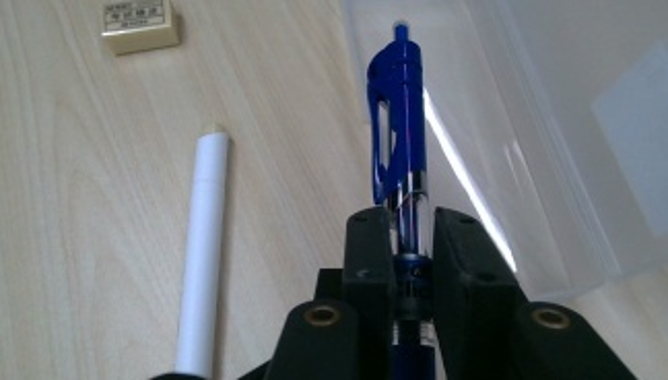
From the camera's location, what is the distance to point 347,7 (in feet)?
0.785

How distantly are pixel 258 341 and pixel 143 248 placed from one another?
61mm

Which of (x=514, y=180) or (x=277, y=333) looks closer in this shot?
(x=277, y=333)

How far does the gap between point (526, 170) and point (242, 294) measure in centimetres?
13.1

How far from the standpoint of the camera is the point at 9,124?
212mm

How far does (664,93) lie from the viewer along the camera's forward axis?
0.438 ft

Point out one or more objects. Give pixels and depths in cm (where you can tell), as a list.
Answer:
- blue pen (398, 118): 10.0 cm
- clear case (588, 118)

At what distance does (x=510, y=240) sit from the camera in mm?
179

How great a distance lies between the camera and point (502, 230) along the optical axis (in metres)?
0.181

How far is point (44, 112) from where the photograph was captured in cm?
21.4

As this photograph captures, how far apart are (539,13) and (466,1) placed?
0.039 m

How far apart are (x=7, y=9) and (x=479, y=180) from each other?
9.94 inches

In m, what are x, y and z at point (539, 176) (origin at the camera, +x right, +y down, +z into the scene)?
(0.090, -0.006, 0.192)

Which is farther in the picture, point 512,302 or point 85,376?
point 85,376

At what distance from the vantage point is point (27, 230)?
0.617ft

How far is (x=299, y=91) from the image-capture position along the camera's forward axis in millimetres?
216

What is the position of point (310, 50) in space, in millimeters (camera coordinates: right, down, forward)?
(-11, -69, 228)

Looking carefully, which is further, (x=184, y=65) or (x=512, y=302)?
(x=184, y=65)
